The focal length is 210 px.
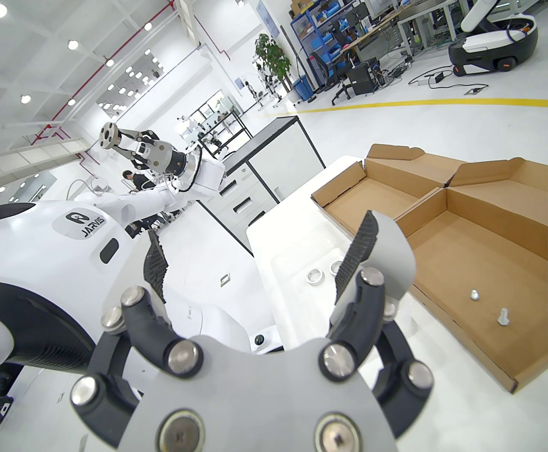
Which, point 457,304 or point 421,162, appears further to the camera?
point 421,162

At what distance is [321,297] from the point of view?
513mm

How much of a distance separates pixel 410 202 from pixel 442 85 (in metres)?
2.668

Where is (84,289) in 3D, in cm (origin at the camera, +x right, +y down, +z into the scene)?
(-27.6, 10.9, 31.0)

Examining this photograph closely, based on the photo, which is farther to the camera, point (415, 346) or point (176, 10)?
point (176, 10)

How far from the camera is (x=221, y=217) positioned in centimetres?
120.9

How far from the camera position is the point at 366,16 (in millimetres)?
2973

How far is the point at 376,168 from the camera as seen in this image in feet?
2.191

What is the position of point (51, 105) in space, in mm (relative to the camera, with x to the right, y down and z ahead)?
(-5022, -2718, 4573)

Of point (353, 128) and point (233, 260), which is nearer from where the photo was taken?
point (233, 260)

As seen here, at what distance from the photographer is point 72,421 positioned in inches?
70.50

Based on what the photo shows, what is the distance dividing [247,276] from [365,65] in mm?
3511

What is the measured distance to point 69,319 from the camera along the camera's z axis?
0.296m

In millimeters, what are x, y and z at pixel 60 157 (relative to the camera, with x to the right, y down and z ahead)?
(-5008, -1537, 4911)

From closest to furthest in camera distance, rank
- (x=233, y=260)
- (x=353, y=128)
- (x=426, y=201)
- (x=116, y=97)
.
(x=426, y=201), (x=233, y=260), (x=353, y=128), (x=116, y=97)

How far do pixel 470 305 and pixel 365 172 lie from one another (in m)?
0.523

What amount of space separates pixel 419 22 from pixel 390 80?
1.110 meters

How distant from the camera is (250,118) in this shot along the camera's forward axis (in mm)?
5613

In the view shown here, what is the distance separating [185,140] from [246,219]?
557.9 cm

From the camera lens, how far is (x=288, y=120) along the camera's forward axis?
1.087 m

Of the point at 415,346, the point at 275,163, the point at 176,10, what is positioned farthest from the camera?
the point at 176,10

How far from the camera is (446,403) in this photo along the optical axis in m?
0.262

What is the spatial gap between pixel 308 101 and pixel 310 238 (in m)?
4.885
